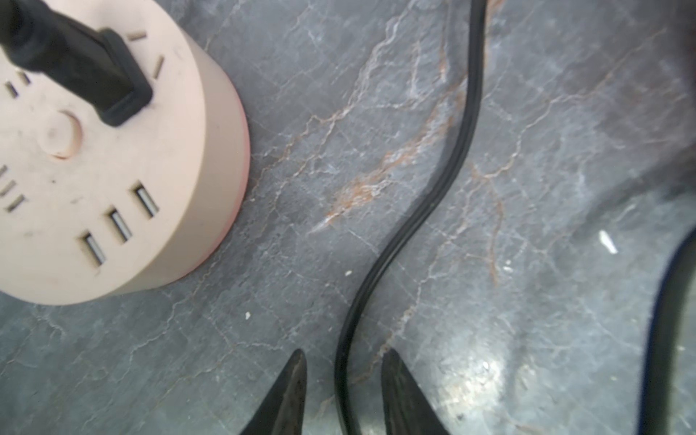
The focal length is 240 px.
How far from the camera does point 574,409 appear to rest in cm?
9.0

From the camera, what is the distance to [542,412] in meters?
0.091

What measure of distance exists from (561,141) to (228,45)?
0.477ft

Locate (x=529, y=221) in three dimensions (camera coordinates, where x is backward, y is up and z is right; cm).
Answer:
(-9.4, 0.0, 7.1)

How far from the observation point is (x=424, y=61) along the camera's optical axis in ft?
0.331

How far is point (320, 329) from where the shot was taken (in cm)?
10.1

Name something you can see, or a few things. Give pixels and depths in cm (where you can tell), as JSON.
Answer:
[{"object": "flat black cord", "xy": [432, 195]}, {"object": "round beige plastic socket hub", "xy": [113, 181], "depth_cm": 8.2}]

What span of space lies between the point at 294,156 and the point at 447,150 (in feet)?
0.209

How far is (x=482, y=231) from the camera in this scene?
0.315 ft

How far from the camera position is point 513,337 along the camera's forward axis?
0.305 ft

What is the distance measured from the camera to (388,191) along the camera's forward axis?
0.100 metres

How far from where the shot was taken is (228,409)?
0.104m

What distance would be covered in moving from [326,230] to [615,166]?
0.113m

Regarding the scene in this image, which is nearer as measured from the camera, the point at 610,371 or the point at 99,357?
the point at 610,371

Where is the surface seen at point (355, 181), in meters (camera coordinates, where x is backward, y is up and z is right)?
(-0.102, 0.015, 0.004)

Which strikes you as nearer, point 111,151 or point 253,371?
point 111,151

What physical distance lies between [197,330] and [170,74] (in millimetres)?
94
